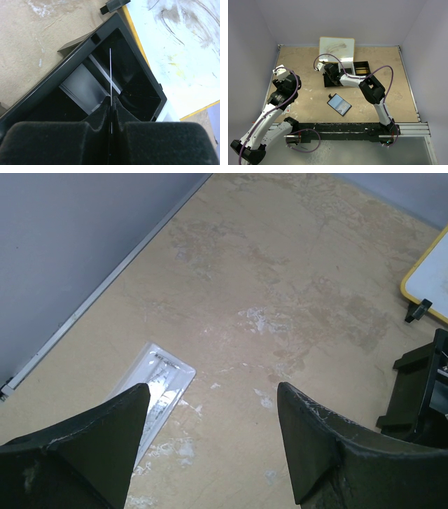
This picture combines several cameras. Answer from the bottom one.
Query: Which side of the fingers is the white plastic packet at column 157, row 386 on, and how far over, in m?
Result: Close to 0.084 m to the left.
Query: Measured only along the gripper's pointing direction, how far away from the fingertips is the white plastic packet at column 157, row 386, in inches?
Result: I'd say 4.8 in.
